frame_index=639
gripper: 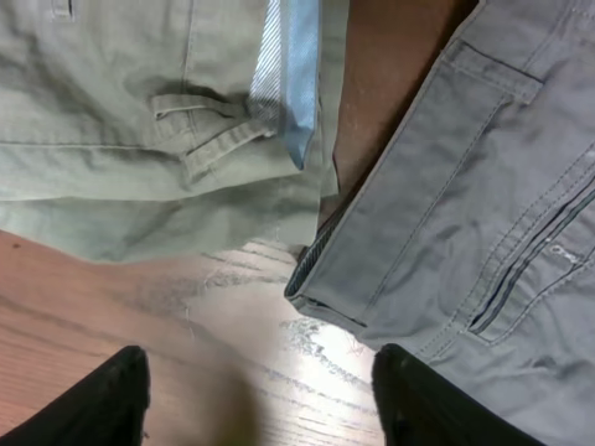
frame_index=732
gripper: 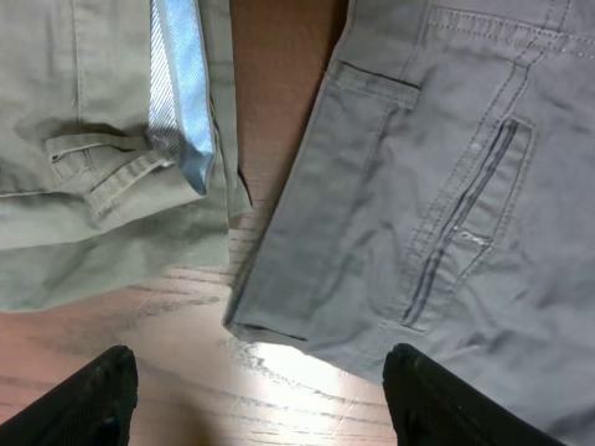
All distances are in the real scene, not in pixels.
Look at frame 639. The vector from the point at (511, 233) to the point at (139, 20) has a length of 9 inches.
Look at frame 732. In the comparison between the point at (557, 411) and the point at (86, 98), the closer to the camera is the point at (86, 98).
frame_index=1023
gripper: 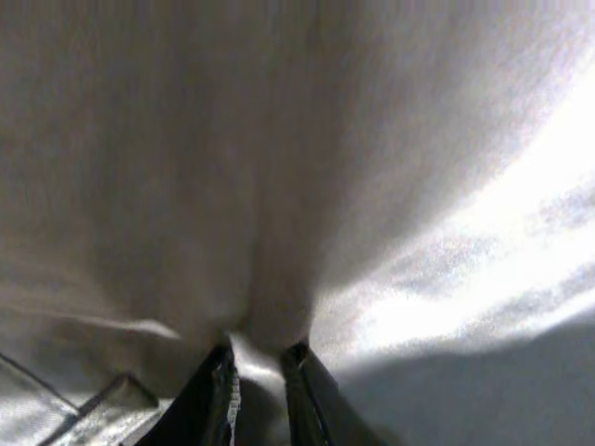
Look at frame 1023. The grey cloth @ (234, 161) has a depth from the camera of 3 inches.
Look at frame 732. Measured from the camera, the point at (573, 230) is 10 inches away.
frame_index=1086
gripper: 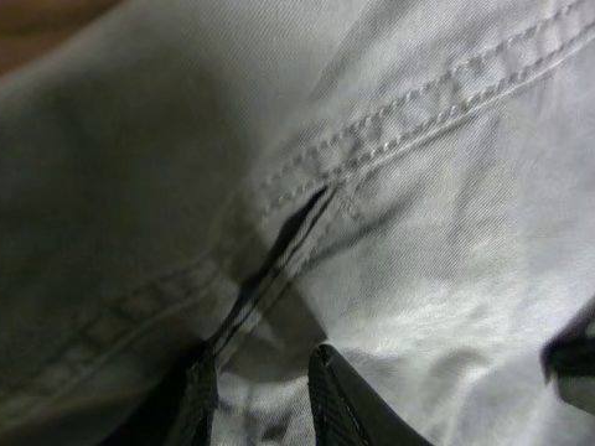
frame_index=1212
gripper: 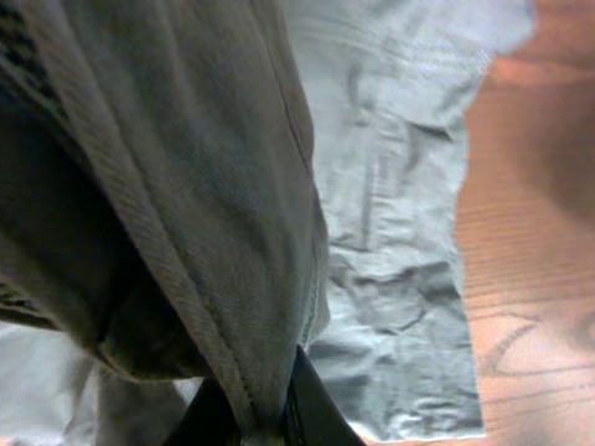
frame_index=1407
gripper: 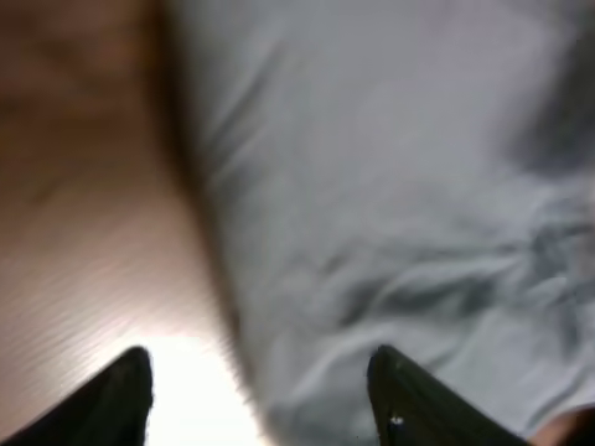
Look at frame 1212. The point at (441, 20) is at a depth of 10 inches.
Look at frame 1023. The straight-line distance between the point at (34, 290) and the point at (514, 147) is 4 inches.
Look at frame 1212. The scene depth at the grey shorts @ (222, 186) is 3 inches.
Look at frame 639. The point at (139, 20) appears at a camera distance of 7 inches.
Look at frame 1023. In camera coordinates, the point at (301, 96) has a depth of 3 inches.
